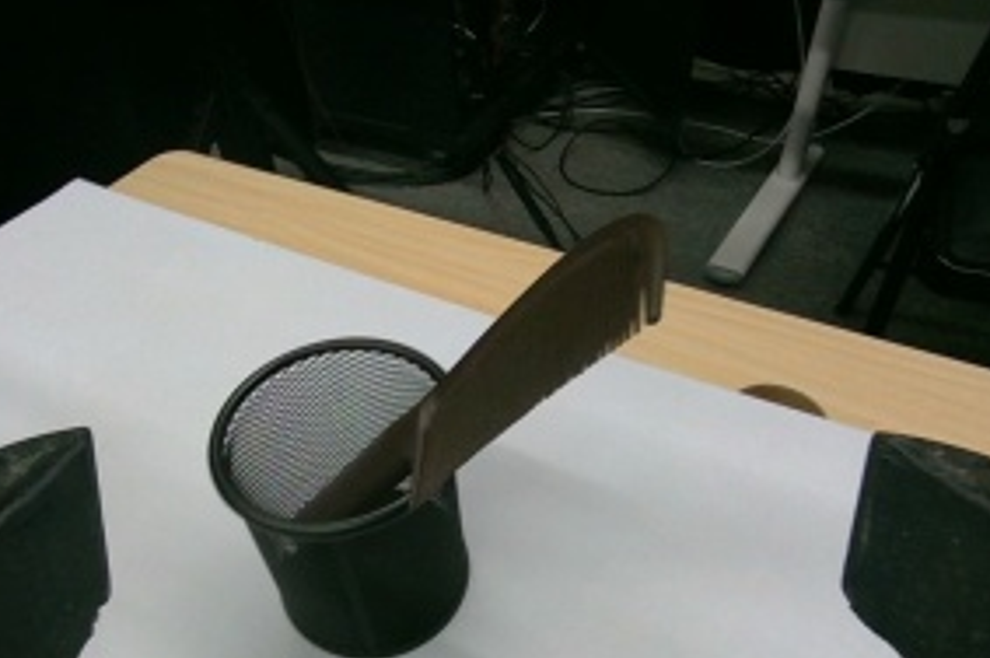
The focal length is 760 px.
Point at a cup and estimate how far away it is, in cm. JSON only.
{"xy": [372, 568], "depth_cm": 26.2}
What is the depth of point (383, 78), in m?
1.654
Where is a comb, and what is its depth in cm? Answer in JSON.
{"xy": [592, 299], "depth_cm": 18.7}
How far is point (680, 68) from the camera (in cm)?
147.9
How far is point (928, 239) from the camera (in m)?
0.832
